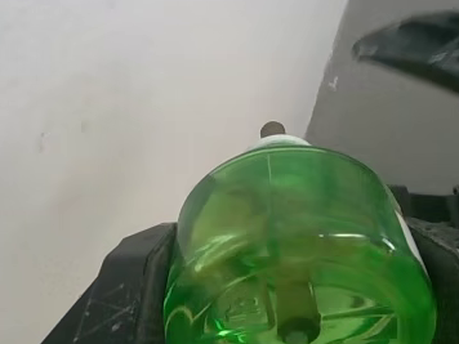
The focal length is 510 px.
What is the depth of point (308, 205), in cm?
7.9
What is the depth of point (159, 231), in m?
0.094
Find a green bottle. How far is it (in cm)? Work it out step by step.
Location: (299, 309)
Edges: (173, 256), (434, 301)
Span in the image = √((434 − 173)² + (301 − 256)²) = 265 px
Real span ≈ 4.1 cm
Depth = focal length × real span / span in the image = 510 × 4.1 / 265 = 7.9 cm
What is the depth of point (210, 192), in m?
0.094
